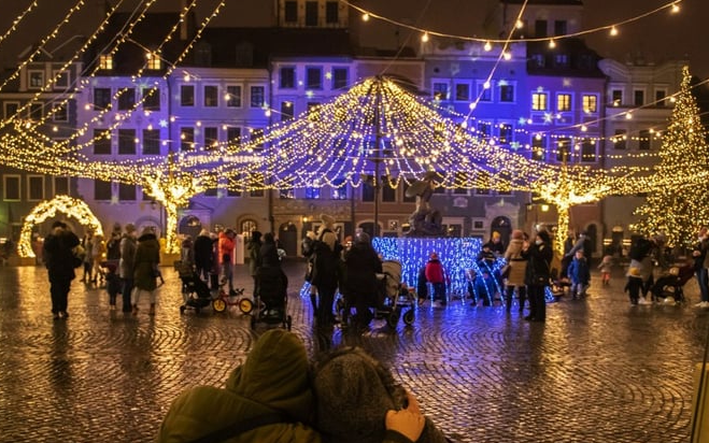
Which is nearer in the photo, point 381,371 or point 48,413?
point 381,371

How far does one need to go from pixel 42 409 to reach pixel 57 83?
4798 cm

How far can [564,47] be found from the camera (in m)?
52.6

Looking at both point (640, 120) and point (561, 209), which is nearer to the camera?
point (561, 209)

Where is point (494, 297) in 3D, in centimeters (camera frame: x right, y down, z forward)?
(322, 175, 1851)

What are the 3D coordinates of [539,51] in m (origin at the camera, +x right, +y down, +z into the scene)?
(11.93, -10.99, 52.55)

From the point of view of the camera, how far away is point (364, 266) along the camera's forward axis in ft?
41.2

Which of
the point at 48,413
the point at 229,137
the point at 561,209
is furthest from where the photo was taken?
the point at 229,137

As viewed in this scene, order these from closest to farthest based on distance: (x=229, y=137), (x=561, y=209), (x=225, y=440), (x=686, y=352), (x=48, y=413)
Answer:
(x=225, y=440), (x=48, y=413), (x=686, y=352), (x=561, y=209), (x=229, y=137)

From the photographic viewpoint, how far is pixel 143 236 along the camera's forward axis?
595 inches

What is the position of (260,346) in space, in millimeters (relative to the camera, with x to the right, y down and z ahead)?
(-316, 423, 2676)

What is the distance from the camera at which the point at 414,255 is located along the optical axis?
19.0m

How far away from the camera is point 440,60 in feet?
166

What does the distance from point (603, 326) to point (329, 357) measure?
39.5 ft

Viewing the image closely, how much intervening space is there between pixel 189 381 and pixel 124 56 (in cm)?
4553

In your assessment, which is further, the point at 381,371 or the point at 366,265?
the point at 366,265

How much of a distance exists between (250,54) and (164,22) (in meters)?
7.31

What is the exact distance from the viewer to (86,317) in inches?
570

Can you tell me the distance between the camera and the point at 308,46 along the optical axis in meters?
51.9

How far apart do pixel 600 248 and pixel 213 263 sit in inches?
1494

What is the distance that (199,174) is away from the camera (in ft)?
140

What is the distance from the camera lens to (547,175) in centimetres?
3478

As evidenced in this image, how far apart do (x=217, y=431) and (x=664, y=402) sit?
6.12m
